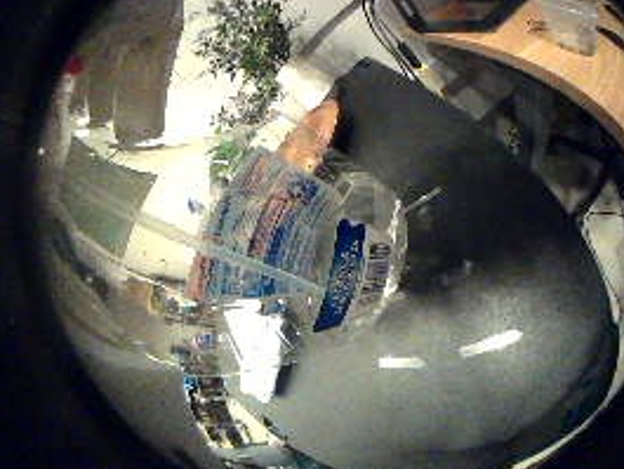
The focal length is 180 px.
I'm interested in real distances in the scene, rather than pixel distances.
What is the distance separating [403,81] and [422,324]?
34.8 cm

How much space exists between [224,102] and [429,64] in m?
0.71

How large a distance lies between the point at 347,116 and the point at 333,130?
0.10m

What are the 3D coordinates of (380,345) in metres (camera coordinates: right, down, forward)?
(0.060, 0.113, 0.156)

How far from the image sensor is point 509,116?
384 mm

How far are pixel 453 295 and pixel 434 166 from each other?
12.6cm

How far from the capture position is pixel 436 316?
11.8 centimetres

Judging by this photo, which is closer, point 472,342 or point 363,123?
point 472,342

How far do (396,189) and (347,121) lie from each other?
217 millimetres

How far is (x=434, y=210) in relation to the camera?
13.5 cm

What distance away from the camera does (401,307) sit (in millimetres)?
147

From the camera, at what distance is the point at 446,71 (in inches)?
13.41

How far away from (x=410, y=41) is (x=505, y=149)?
1.992ft

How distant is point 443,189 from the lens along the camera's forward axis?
0.425 feet

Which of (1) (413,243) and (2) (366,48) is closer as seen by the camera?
(1) (413,243)

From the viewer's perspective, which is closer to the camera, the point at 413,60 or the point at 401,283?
the point at 401,283

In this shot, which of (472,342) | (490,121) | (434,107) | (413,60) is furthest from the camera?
(490,121)

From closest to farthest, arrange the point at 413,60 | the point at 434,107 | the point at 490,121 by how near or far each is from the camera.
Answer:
the point at 434,107
the point at 413,60
the point at 490,121

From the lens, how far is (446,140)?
13.0 cm

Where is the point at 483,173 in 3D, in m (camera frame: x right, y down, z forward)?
(0.145, -0.047, 0.097)

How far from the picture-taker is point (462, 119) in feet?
0.37

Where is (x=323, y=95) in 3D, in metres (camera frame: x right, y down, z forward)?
(0.011, -0.328, 0.344)

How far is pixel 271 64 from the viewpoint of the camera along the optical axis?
0.940 feet
